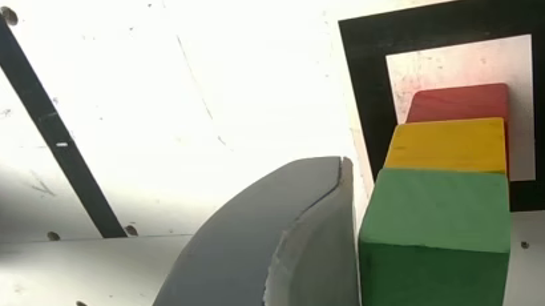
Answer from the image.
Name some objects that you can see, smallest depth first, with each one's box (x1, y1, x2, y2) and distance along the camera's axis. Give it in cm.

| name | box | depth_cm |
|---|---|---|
| yellow cube | [385, 118, 506, 174] | 17.6 |
| red cube | [407, 84, 509, 169] | 21.6 |

